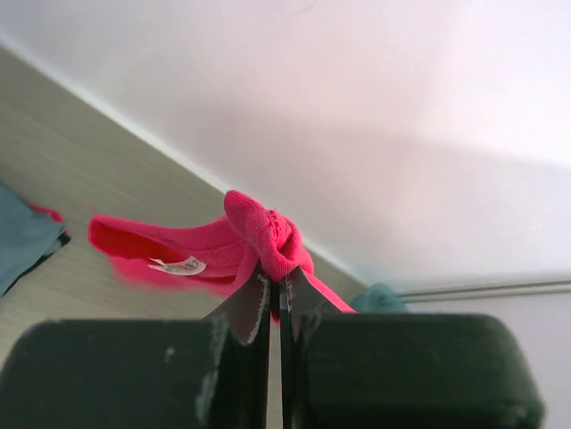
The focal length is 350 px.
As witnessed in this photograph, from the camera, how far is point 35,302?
18.20 inches

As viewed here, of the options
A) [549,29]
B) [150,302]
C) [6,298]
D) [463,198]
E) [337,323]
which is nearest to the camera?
[337,323]

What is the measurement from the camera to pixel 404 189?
24.54 inches

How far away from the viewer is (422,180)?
593 mm

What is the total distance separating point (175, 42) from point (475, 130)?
0.42m

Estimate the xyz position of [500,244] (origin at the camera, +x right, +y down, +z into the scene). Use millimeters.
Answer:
(438, 57, 708)

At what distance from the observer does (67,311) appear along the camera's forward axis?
1.590 feet

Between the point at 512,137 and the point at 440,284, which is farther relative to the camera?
the point at 440,284

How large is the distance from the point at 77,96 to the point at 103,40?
13.1cm

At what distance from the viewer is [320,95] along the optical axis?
48.5 centimetres

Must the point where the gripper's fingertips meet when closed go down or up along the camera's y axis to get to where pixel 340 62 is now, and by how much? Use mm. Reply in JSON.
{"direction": "up", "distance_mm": 211}

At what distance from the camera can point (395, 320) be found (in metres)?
0.03

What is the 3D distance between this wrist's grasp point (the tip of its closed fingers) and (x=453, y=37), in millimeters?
368

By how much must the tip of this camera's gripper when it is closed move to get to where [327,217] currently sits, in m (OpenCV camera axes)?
(0.092, -0.016, 0.602)

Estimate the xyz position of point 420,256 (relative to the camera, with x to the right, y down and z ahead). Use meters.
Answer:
(0.316, 0.095, 0.821)

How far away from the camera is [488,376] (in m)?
0.03

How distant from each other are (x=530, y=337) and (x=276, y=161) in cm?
69.2

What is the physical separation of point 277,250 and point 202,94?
456 mm

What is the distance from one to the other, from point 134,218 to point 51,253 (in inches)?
6.19

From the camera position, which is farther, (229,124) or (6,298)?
(229,124)

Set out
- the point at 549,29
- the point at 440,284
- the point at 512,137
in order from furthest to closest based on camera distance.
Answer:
the point at 440,284 → the point at 512,137 → the point at 549,29

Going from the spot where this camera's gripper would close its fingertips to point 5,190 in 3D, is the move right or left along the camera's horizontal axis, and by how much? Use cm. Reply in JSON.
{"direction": "left", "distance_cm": 33.2}

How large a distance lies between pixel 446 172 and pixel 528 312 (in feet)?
1.57

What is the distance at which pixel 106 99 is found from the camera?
0.57 m

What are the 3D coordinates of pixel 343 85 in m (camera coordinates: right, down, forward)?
(0.076, -0.174, 0.464)

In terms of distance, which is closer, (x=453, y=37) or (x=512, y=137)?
(x=453, y=37)

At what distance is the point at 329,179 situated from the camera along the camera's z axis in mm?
640
